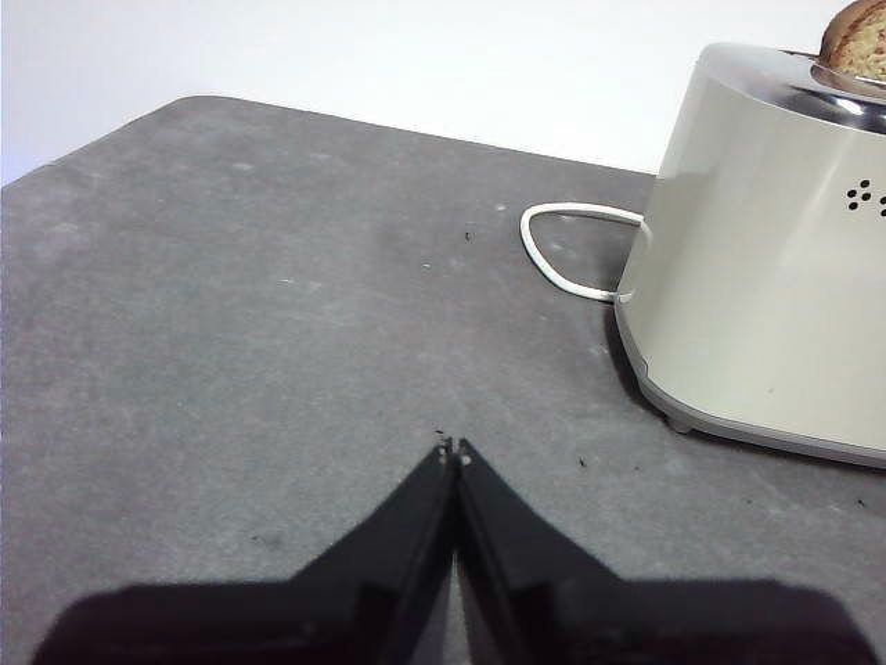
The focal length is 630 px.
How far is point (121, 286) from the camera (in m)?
0.386
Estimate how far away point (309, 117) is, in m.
0.740
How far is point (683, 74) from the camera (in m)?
0.709
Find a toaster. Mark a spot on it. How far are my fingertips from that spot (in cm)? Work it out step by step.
Where the fingertips would meet: pixel (453, 460), depth ≈ 13.3 cm
Toaster: pixel (777, 263), depth ≈ 27.8 cm
Ahead = object depth − fingertip depth = 27.8 − 13.3 = 14.5 cm
Right of the fingertips ≈ 14.2 cm
Down from the fingertips ≈ -5.7 cm
Straight-line distance = √(ahead² + right² + down²) = √(14.5² + 14.2² + (-5.7)²) = 21.1 cm
